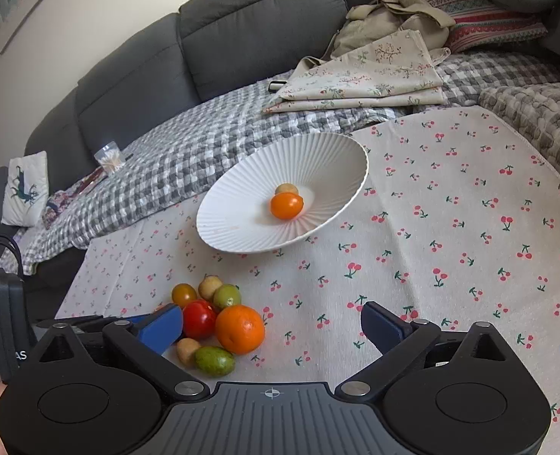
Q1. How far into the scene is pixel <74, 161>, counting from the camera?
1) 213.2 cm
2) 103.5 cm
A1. 2) 103.5 cm

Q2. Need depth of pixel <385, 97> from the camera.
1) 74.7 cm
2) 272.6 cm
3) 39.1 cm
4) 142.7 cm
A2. 3) 39.1 cm

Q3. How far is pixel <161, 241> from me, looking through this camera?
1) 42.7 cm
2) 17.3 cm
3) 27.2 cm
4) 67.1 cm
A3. 1) 42.7 cm

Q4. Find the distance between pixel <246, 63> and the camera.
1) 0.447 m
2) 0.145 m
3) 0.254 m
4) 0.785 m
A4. 4) 0.785 m

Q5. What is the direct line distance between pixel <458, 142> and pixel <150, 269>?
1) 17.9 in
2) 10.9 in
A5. 1) 17.9 in

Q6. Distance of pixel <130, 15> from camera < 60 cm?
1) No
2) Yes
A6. 1) No

